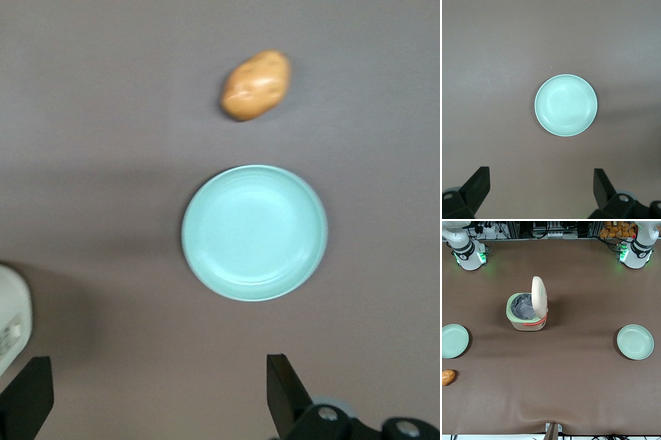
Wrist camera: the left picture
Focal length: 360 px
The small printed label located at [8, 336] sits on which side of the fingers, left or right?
Left.
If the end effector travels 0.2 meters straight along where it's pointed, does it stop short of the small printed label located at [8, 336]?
Yes.
